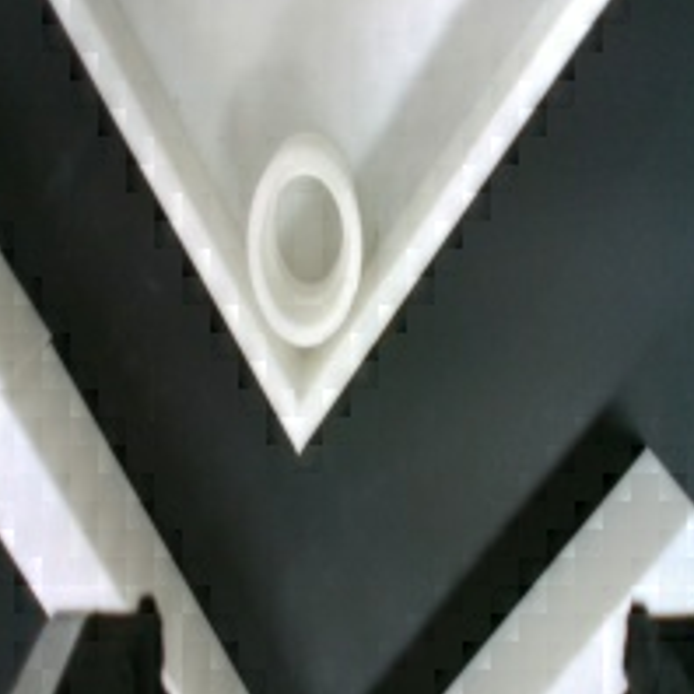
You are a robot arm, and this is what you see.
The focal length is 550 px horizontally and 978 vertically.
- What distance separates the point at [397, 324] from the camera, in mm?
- 185 mm
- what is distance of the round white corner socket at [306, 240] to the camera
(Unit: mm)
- 173 mm
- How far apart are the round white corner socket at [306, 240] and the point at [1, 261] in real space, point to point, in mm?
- 98 mm
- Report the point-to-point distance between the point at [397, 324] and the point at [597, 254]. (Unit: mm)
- 68 mm
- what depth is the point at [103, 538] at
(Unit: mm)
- 174 mm
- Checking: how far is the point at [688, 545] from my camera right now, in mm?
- 169 mm
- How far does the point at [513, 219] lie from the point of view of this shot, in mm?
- 180 mm
